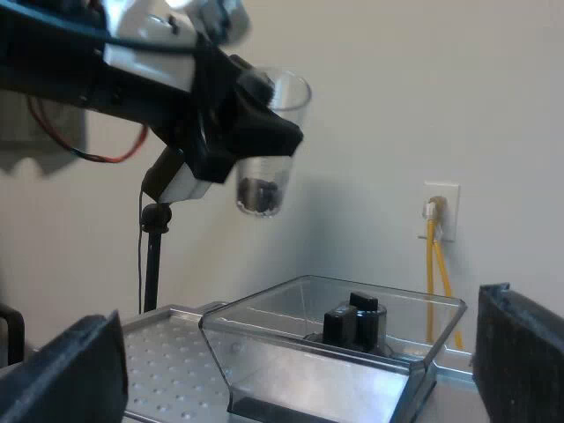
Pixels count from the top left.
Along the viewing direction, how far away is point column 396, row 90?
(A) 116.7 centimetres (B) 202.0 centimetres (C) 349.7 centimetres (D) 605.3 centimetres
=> A
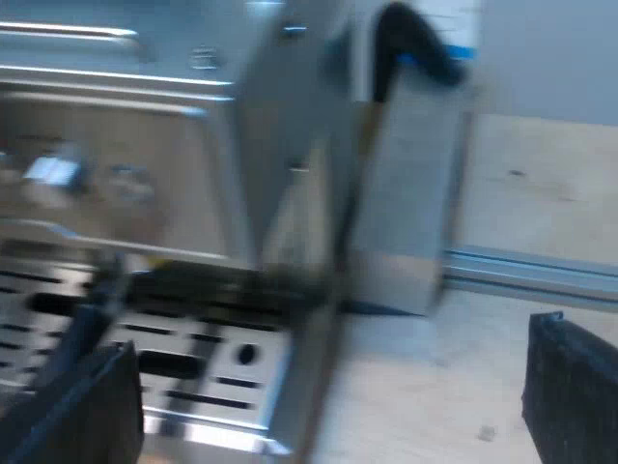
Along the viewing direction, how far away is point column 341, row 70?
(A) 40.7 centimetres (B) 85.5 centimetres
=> A
